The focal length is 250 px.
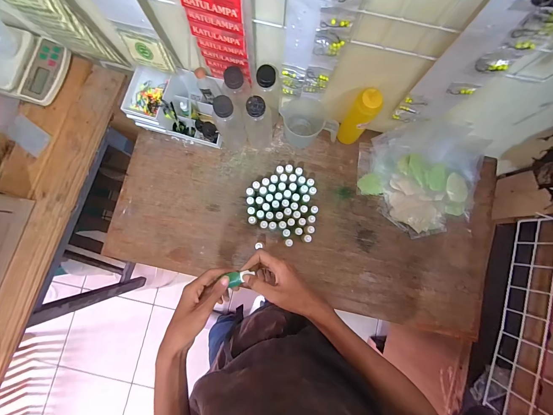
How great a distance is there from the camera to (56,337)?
4.313 feet

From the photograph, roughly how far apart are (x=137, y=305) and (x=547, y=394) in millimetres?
1495

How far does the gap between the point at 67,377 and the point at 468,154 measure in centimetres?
194.8

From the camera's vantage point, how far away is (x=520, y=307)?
0.605 metres

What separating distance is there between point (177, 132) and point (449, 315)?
2.787 feet

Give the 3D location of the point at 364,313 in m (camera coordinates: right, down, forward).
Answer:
(0.225, 0.270, 0.645)

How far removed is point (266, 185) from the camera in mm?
644

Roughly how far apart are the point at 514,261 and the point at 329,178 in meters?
0.523

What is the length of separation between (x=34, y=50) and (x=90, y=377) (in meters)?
1.485

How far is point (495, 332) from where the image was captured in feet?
2.120

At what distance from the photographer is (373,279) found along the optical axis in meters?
0.663

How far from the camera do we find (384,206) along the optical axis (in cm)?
67.5

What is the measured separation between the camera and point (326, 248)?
669 millimetres

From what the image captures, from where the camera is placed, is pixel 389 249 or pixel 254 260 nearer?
pixel 254 260

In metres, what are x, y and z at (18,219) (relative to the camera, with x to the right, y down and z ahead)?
(-0.573, 0.028, 0.562)

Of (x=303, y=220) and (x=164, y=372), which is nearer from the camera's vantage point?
(x=164, y=372)

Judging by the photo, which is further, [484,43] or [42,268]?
[42,268]

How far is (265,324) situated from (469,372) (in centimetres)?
61.5

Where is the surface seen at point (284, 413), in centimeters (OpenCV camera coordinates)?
(0.8, 22.6, 27.7)

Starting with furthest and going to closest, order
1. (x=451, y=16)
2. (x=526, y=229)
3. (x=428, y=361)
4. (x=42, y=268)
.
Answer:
(x=428, y=361), (x=526, y=229), (x=42, y=268), (x=451, y=16)

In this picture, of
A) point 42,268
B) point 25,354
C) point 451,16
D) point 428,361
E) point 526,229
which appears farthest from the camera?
point 25,354

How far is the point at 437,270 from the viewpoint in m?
0.662

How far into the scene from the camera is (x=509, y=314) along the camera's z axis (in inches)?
24.64
